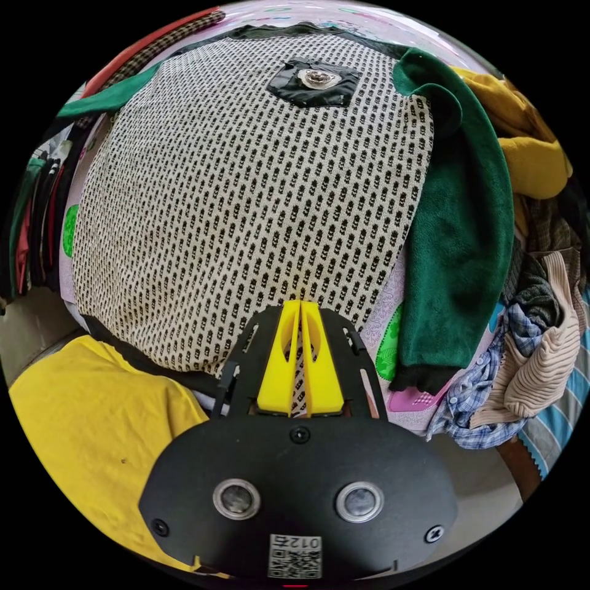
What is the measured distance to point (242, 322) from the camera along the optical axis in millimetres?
228

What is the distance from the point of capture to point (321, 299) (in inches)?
9.18

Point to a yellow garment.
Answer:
(534, 160)

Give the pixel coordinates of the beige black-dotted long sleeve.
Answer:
(246,184)
